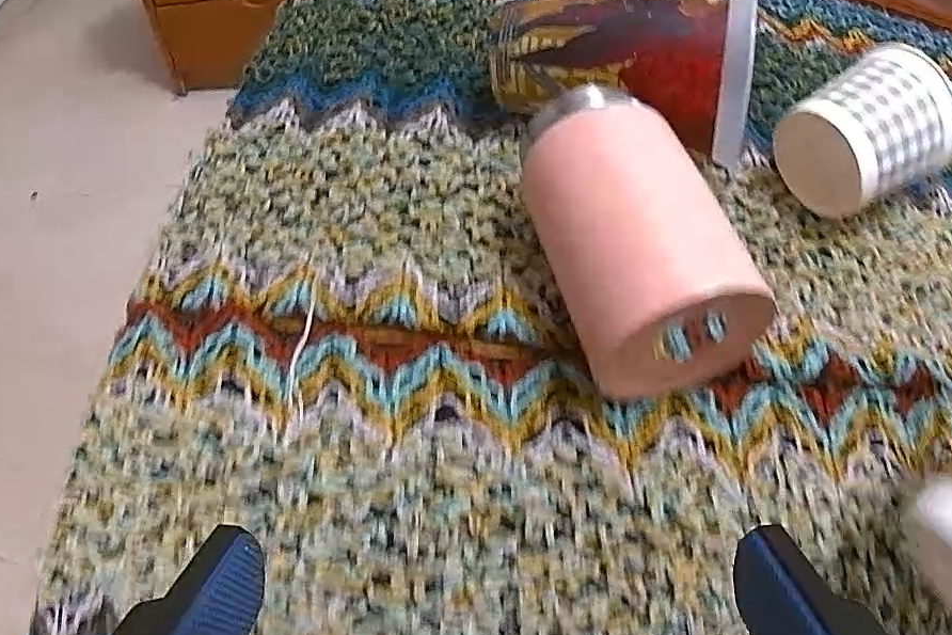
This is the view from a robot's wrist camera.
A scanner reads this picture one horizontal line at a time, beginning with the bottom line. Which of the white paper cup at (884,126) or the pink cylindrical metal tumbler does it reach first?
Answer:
The pink cylindrical metal tumbler
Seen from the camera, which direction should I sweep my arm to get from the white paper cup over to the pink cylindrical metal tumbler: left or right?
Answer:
Left
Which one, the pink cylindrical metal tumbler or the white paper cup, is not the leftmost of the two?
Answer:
The white paper cup
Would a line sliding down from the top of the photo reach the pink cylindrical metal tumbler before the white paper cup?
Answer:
No
